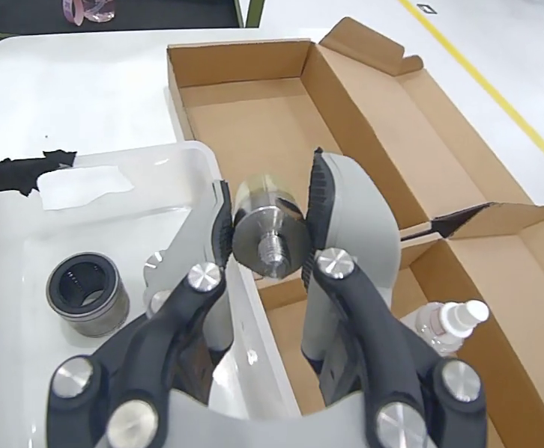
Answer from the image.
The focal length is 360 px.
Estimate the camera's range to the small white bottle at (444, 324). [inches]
10.6 inches.
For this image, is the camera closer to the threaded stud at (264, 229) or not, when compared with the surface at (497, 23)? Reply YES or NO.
YES.
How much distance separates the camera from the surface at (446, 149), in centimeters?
53.7 centimeters.
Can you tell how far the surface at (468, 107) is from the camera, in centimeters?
162.7 centimeters.
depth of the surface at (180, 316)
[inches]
3.3 inches.
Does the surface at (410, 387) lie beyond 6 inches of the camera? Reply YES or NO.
NO.
